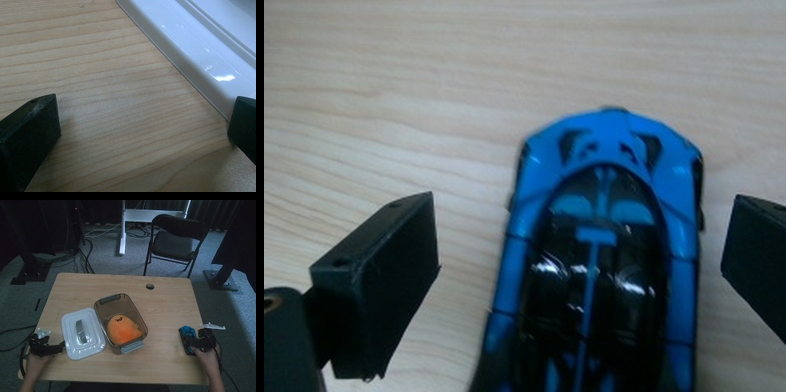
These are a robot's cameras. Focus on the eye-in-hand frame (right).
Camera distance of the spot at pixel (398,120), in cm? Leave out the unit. 18.6
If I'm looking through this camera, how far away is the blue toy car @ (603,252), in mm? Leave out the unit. 109
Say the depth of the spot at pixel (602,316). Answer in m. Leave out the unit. 0.102
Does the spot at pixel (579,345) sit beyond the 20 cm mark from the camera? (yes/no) no
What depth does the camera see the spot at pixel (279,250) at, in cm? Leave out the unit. 16.7
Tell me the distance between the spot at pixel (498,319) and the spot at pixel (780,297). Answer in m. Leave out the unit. 0.075
